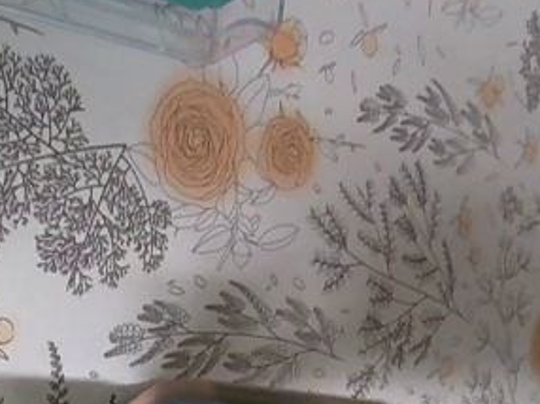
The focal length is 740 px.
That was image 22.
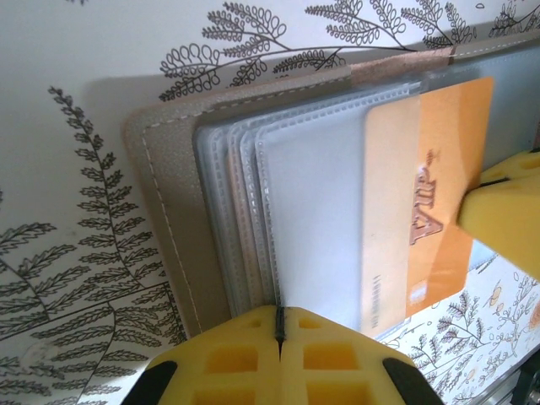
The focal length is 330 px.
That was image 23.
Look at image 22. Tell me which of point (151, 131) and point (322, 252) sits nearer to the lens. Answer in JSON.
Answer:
{"answer": "point (151, 131)"}
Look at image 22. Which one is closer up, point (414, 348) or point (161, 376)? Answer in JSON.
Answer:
{"answer": "point (161, 376)"}
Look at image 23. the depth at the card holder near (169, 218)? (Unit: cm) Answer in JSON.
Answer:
{"answer_cm": 7.9}
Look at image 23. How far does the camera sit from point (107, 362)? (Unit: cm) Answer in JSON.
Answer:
{"answer_cm": 8.3}
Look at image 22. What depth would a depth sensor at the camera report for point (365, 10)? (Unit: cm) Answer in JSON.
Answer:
{"answer_cm": 30.8}
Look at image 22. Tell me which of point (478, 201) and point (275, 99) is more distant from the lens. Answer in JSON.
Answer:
{"answer": "point (478, 201)"}
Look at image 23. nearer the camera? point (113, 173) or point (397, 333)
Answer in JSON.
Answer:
{"answer": "point (113, 173)"}
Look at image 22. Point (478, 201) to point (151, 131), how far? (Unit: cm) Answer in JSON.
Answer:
{"answer_cm": 19.0}
